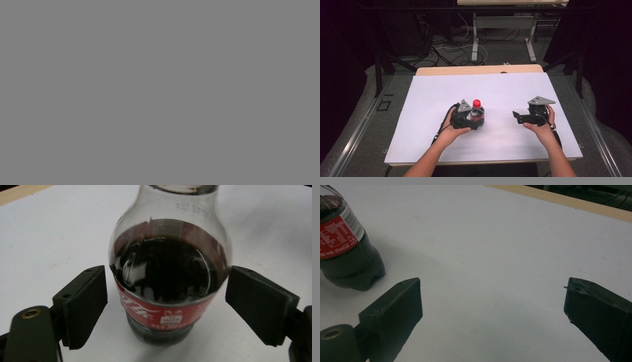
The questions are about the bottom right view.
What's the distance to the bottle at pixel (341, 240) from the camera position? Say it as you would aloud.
Seven inches
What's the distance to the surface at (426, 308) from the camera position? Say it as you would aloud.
Eight inches
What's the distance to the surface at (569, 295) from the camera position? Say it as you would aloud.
Three inches
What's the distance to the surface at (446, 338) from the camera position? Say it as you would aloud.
Seven inches
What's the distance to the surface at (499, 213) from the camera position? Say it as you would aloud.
Thirteen inches
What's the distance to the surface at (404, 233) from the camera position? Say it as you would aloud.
Eleven inches
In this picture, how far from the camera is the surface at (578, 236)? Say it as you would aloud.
Eleven inches
